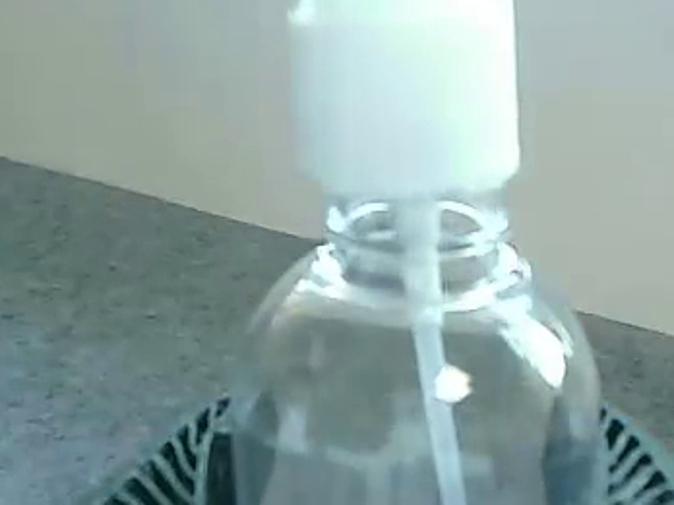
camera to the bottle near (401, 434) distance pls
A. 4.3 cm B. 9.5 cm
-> B
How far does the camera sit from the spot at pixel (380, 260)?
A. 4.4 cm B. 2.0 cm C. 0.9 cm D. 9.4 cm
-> D
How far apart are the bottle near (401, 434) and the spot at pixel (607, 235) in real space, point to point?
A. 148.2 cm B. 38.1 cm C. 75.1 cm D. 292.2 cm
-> B
